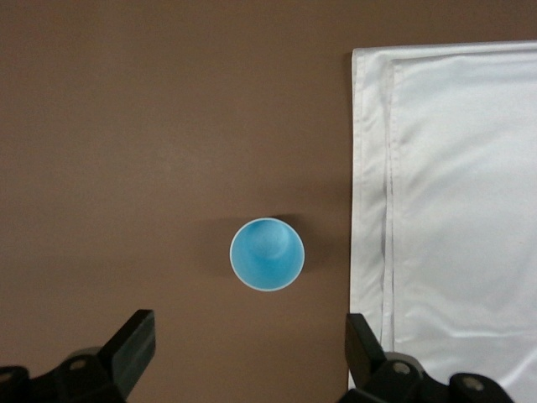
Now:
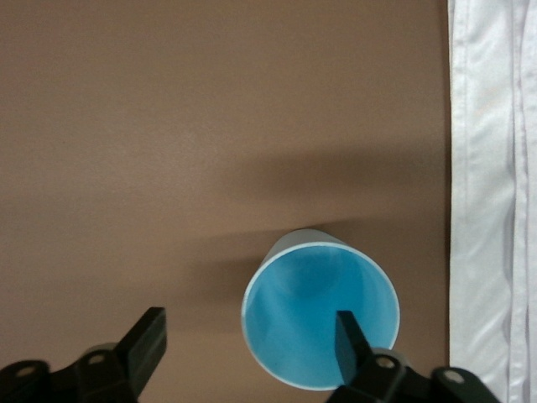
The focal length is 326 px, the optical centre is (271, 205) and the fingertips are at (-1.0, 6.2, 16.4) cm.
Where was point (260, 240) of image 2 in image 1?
[237, 221]
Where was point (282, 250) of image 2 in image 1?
[252, 221]
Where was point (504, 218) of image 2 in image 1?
[381, 218]
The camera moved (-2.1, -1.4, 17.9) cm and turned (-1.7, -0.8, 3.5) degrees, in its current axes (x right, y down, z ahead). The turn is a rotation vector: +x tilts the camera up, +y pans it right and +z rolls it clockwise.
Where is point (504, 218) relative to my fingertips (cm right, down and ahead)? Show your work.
Same point in image 1: (381, 218)
Lens distortion: small
With the camera's turn undone = (381, 218) rotated by (1.7, 0.8, -3.5) degrees = (386, 201)
Disparity in x = 386 - 504 = -118 px
Pixels from centre = 386 - 271 = 115 px
Depth = (focal length * move right - pixels from centre * move ahead) / disparity = (326 * (-2.1) - 115 * 17.9) / (-118) = (-684.6 - 2058.5) / (-118) = -2743.1 / (-118) = 23.2 cm
Right of the camera ≈ 16.8 cm
Down from the camera ≈ 1.0 cm
Offset = (right, down, depth) - fingertips = (16.8, 1.0, 23.2) - (-1.0, 6.2, 16.4) = (17.8, -5.2, 6.8) cm
Between the fingers? no
